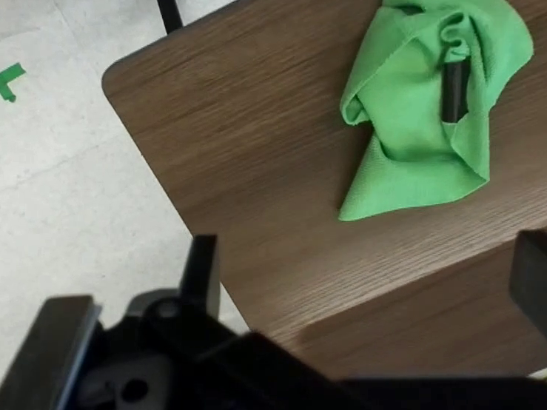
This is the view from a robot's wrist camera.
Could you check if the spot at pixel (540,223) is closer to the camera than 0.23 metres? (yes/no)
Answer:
no
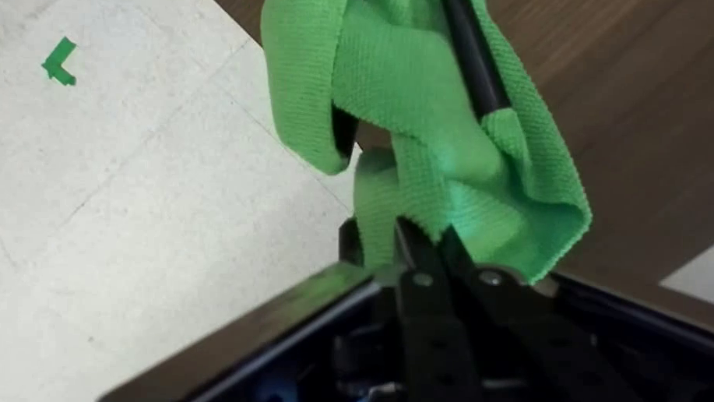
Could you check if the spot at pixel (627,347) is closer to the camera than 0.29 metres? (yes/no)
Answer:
yes
